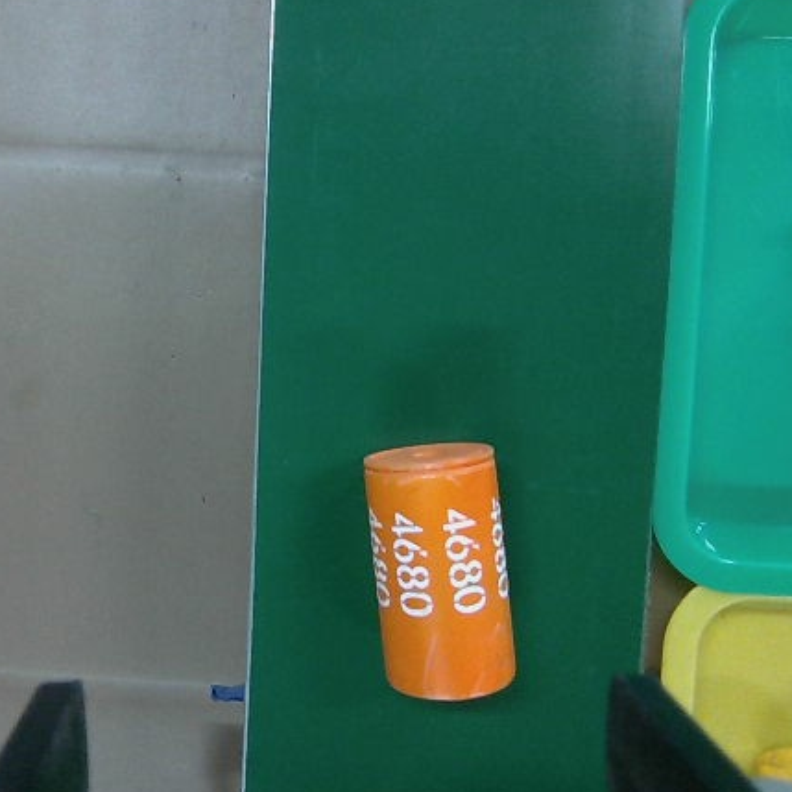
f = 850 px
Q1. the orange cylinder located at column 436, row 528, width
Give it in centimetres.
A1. 4.7 centimetres.

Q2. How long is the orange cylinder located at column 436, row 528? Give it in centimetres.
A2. 9.0 centimetres.

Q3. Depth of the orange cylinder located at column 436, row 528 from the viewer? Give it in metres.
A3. 0.288 metres.

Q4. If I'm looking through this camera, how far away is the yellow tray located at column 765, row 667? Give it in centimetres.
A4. 38.6 centimetres.

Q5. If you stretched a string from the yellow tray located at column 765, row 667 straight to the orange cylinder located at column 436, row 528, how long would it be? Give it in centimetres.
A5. 21.0 centimetres.

